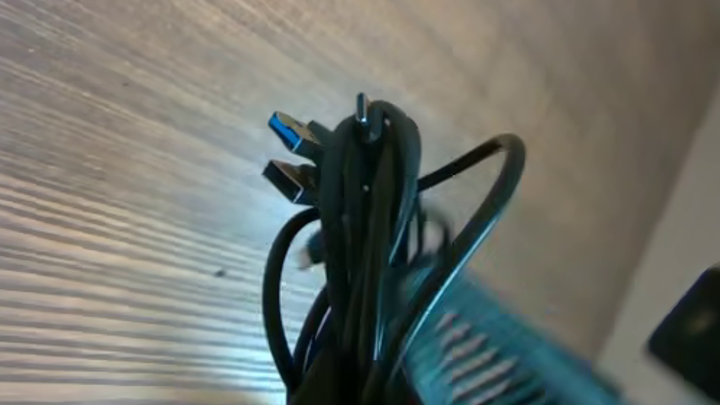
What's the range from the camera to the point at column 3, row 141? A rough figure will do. 19 centimetres.
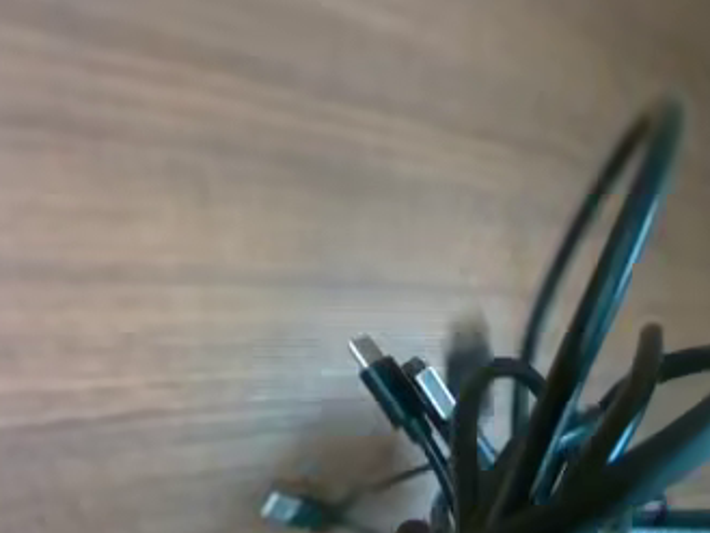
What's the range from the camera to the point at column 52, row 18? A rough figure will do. 31 centimetres.
